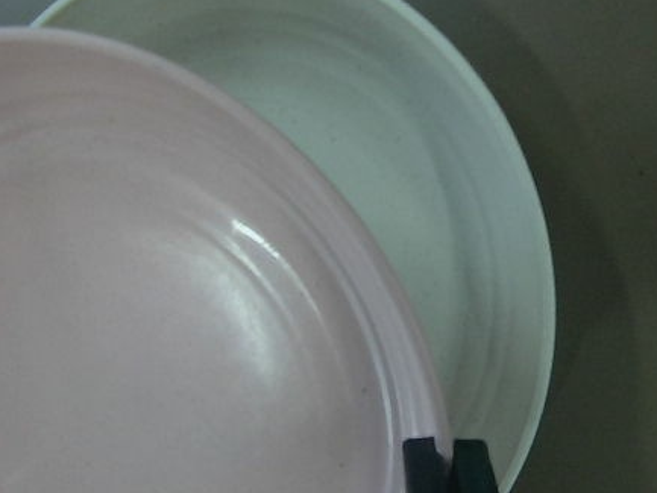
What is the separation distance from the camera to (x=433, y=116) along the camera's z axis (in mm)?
189

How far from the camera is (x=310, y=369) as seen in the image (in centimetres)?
17.9

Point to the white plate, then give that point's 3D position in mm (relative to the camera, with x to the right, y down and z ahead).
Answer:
[401,169], at (21, -22, 201)

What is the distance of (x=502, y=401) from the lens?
18.8 cm

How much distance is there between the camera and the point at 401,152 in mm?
200

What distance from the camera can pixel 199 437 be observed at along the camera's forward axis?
199 mm

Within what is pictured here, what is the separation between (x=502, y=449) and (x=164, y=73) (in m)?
0.127

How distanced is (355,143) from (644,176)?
0.082 meters

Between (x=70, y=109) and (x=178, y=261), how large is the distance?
45 millimetres

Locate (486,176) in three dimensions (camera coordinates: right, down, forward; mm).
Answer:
(42, -19, 184)

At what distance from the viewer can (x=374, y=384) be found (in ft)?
0.562

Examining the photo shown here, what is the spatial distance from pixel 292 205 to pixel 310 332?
0.033m

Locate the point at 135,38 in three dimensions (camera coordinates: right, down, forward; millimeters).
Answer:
(-59, -64, 221)

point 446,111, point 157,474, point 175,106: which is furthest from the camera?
point 157,474

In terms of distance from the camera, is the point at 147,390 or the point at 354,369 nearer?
the point at 354,369

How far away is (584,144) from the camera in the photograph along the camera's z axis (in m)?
0.191

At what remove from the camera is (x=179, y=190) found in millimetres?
178

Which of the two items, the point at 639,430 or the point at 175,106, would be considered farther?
the point at 639,430
